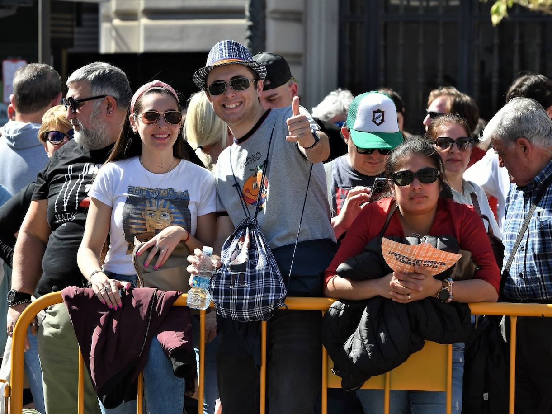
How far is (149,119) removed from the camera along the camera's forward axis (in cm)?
762

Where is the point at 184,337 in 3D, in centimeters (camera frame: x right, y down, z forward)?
(-40, 58, 713)

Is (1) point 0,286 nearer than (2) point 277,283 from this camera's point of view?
No

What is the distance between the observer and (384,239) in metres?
6.69

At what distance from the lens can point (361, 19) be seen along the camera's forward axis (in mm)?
20083

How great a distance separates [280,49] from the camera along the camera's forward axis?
19.7m

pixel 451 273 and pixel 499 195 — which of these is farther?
pixel 499 195

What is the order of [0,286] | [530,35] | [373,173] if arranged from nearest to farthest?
[373,173] → [0,286] → [530,35]

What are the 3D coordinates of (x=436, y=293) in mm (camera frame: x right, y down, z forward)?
(676, 364, 6831)

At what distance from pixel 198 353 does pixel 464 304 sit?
1711 mm

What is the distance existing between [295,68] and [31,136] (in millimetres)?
8841

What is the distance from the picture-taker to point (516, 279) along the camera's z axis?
25.2 ft

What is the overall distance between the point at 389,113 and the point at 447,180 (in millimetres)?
807

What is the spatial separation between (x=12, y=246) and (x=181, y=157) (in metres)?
1.95

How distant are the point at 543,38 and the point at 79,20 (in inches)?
222

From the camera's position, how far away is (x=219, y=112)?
758cm

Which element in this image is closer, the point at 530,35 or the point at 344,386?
the point at 344,386

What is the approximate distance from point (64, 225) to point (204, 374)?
3.55ft

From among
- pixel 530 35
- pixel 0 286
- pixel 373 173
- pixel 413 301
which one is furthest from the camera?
pixel 530 35

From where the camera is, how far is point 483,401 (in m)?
7.39

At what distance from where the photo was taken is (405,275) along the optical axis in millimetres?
6823

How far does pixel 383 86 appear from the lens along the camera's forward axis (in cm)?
2021

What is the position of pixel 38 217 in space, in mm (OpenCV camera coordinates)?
(-1253, 56, 8534)
